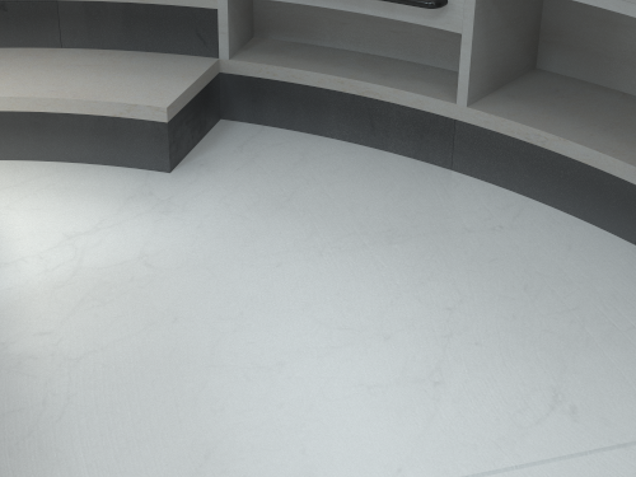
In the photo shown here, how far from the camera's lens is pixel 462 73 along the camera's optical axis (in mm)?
2638

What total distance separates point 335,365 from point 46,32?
143 cm

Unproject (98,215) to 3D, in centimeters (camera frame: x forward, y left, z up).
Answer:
(254, 50, 5)

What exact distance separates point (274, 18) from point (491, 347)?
1.29 m

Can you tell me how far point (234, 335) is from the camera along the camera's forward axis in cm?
214

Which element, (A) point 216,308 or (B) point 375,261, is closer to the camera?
(A) point 216,308

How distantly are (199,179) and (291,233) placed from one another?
34 centimetres

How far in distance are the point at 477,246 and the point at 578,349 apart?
15.7 inches

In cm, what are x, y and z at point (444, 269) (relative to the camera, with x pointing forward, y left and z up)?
(236, -26, -6)

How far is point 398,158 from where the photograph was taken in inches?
111

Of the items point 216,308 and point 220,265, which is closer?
point 216,308

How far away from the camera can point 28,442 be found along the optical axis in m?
1.85

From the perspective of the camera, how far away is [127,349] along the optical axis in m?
2.09

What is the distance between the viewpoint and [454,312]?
2.22 m

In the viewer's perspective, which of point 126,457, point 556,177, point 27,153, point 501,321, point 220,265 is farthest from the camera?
point 27,153

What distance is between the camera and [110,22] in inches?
116

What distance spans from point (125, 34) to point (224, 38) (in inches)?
10.9

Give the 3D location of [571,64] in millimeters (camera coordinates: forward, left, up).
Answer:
(2825, -622, 430)

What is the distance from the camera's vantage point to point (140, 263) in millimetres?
2359

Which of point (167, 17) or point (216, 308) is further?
point (167, 17)

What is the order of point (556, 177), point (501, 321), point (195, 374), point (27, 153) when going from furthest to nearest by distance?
point (27, 153) > point (556, 177) > point (501, 321) > point (195, 374)

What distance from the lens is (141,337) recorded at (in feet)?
6.96

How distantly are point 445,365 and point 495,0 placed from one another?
0.96 m
